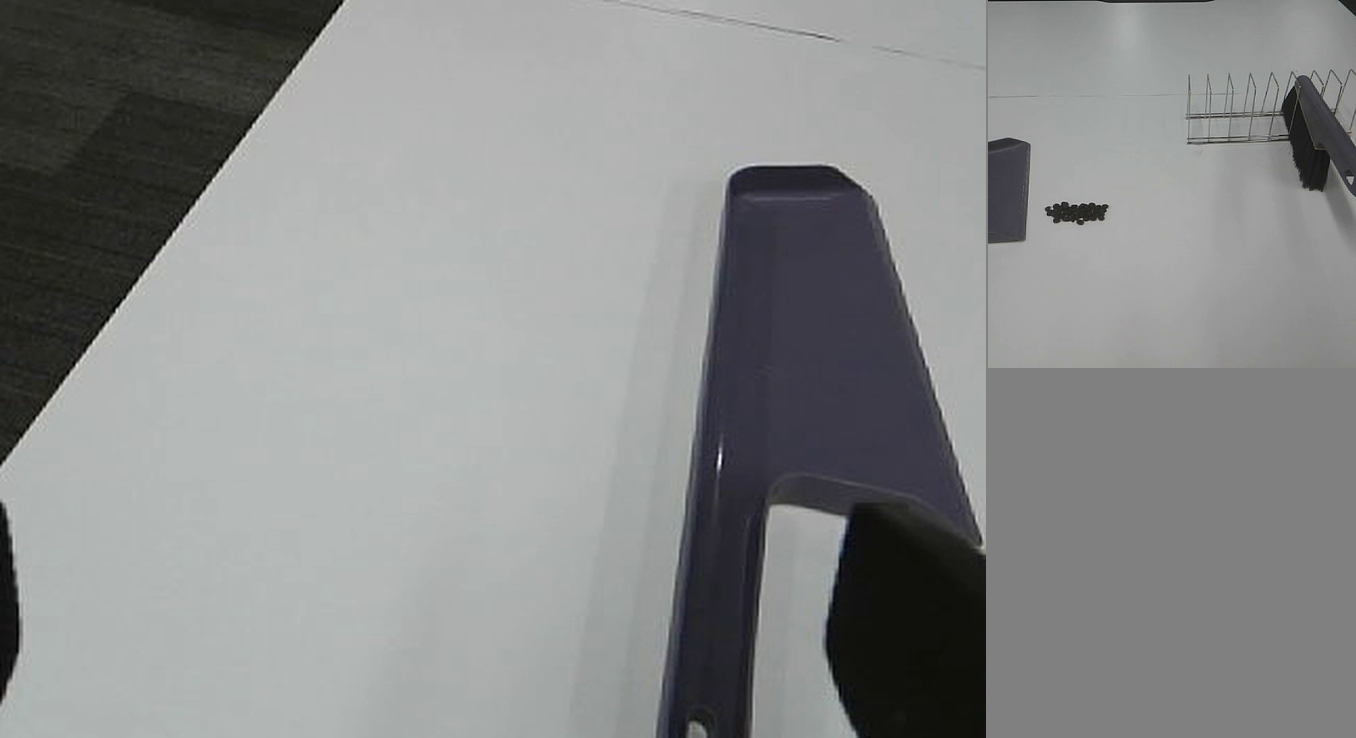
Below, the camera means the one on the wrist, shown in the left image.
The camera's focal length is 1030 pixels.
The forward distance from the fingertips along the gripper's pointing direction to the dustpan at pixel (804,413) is 12 inches.
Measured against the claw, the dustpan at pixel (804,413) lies right.
